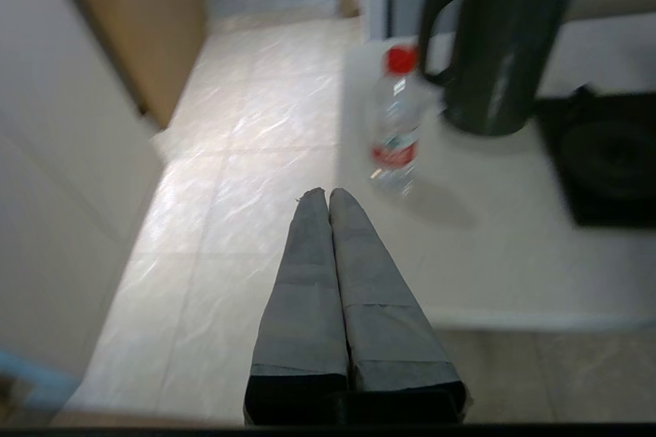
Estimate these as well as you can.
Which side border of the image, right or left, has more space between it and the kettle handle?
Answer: left
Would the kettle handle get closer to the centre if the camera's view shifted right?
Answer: yes
